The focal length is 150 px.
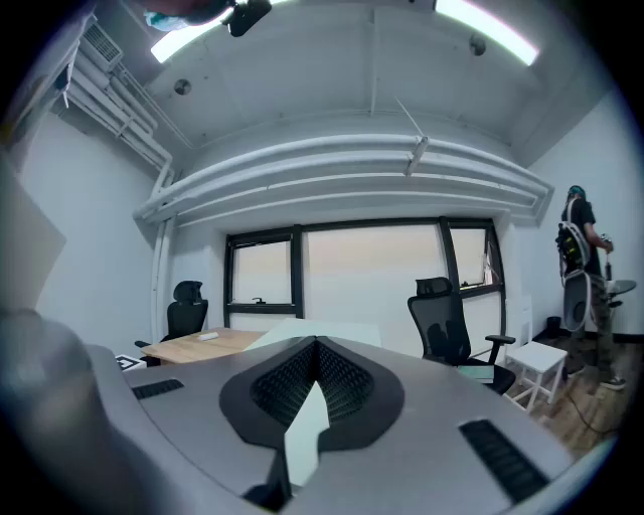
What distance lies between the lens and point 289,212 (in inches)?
52.91

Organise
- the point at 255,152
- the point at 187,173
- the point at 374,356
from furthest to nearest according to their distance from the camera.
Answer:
the point at 187,173 > the point at 255,152 > the point at 374,356

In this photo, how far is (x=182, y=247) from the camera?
1.471 meters

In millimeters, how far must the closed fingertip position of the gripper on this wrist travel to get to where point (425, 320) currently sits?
1224

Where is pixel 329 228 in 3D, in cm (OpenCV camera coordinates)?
(10.1, -33.5, 157.1)

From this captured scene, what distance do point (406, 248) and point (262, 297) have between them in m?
1.598

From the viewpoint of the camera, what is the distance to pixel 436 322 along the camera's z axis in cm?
93.0

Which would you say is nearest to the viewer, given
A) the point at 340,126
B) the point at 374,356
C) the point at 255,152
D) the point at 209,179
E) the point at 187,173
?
the point at 374,356

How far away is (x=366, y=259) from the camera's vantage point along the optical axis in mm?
1495

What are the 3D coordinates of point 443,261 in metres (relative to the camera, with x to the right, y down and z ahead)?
(1.336, 0.002, 1.389)

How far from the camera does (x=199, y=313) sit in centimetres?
111.9

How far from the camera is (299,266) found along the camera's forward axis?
1.486 m

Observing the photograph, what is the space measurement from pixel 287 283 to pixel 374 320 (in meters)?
0.950

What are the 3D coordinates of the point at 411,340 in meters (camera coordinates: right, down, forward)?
(0.915, 0.800, 1.296)

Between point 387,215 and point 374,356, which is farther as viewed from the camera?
point 387,215

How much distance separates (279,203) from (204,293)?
118.2 centimetres

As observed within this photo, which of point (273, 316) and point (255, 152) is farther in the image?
point (273, 316)

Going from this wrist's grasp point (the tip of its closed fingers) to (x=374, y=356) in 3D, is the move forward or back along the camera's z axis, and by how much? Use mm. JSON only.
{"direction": "back", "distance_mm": 32}

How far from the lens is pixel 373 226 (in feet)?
5.057

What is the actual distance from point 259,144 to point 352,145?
1103 millimetres

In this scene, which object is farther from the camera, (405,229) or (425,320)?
(405,229)

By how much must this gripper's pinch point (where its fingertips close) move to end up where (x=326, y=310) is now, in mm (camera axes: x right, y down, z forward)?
(73, 435, 1353)

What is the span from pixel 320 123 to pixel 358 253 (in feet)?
4.798

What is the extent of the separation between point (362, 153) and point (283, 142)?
0.860m

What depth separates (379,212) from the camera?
1.375 m

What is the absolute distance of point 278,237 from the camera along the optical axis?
1.586 meters

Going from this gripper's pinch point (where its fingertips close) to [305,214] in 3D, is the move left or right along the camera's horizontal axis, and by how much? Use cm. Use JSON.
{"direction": "left", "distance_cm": 12.7}
